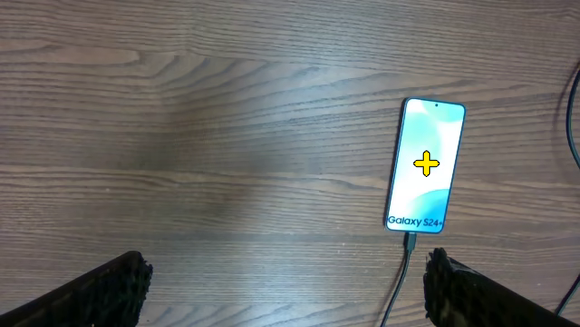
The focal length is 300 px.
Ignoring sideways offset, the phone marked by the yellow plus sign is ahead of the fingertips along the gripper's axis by 23.9cm.
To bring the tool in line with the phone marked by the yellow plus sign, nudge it right.
